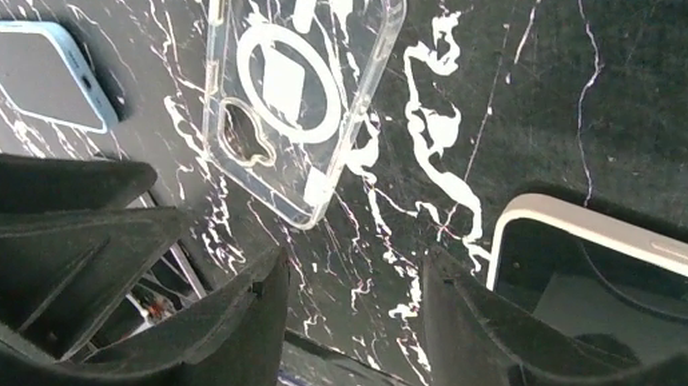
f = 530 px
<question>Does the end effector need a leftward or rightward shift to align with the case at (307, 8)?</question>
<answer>left</answer>
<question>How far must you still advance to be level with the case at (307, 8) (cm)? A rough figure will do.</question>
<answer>10 cm</answer>
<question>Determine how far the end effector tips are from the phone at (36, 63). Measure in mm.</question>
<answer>308 mm</answer>
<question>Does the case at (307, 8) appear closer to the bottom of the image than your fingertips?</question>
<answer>no</answer>
